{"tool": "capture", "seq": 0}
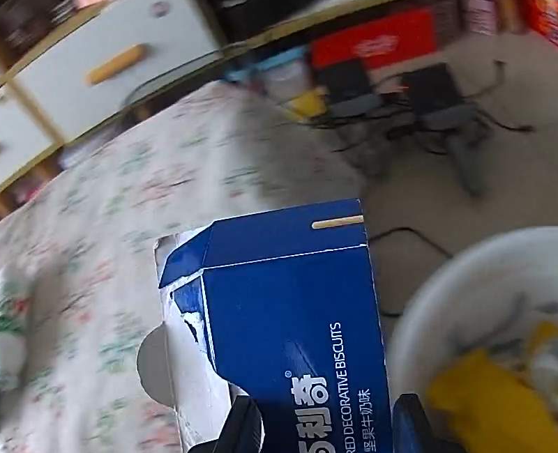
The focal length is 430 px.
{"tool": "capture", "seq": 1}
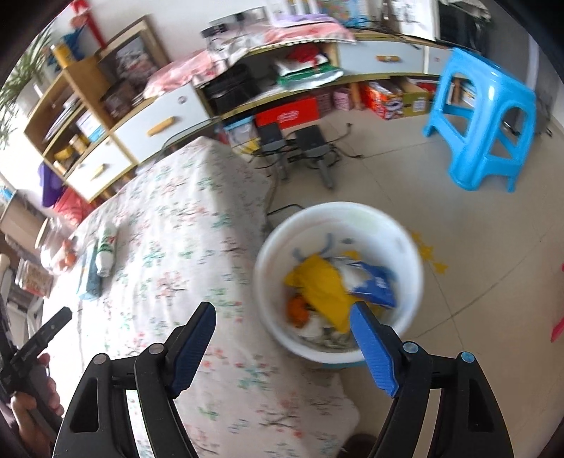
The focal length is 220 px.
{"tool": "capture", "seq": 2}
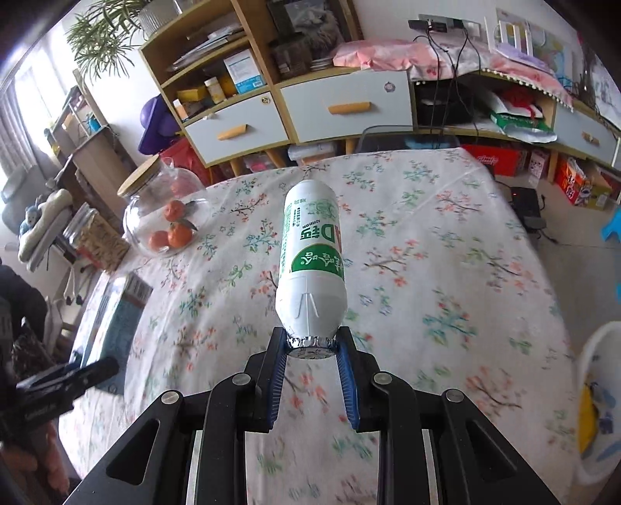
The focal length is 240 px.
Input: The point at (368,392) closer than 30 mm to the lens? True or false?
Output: False.
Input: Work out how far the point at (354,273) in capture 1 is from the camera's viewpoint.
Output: Around 284 mm.
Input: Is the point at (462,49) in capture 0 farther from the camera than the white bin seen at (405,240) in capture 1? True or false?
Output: True.
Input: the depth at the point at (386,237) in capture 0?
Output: Around 629 mm.
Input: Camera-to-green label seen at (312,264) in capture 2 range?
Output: Around 120 mm.
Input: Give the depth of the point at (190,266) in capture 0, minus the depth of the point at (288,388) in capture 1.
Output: -57 mm.
